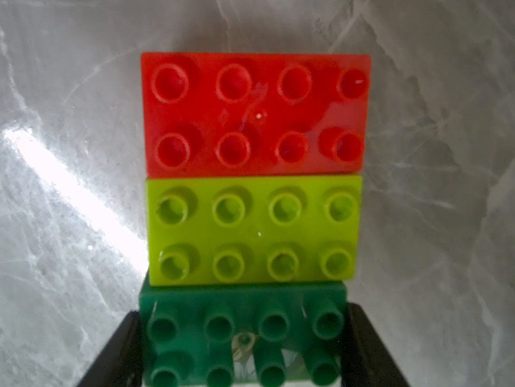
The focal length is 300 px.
fingers-to-lime brick at 230,229 vertical offset, tool frame ... up: 3 cm
tool tip to the dark green lego brick at 224,335 ... 1 cm
depth to the lime brick at 230,229 ... 9 cm
